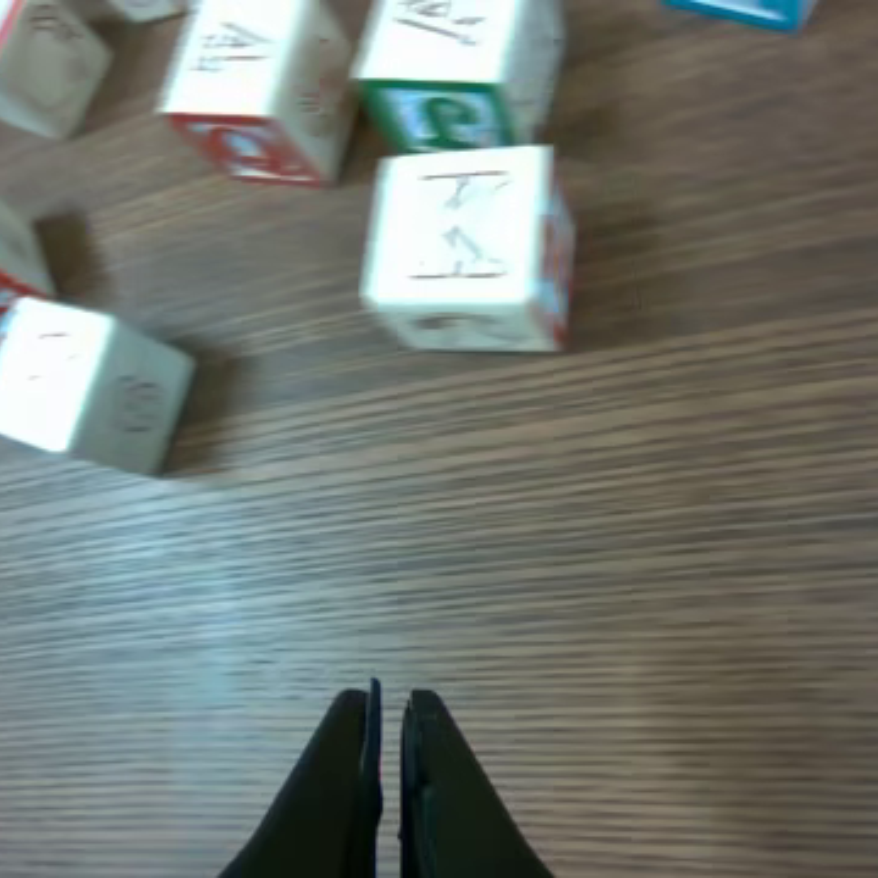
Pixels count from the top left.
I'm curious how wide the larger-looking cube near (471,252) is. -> Somewhere near 0.039 m.
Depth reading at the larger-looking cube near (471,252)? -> Roughly 0.139 m from the viewpoint.
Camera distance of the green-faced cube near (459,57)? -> 0.149 m from the camera.
